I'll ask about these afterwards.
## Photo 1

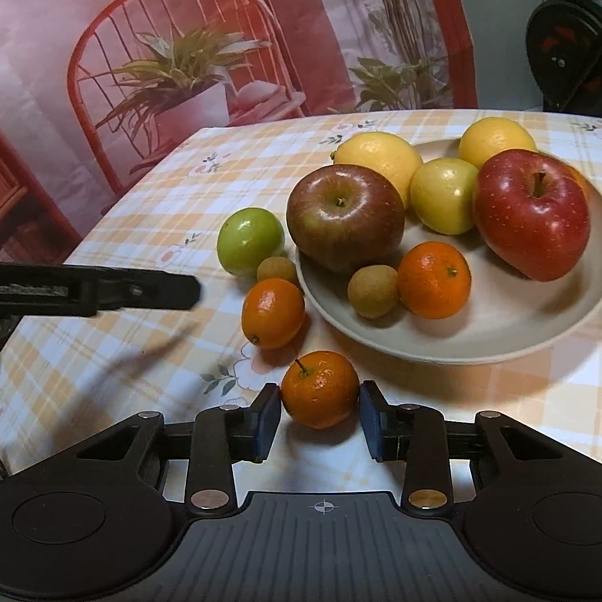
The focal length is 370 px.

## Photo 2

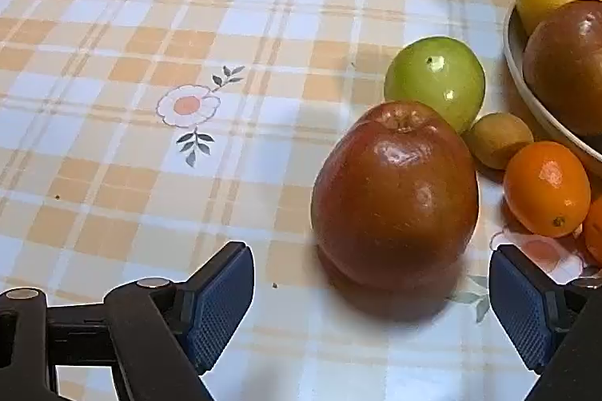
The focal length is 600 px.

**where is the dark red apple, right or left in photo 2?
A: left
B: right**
B

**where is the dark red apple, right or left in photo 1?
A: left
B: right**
B

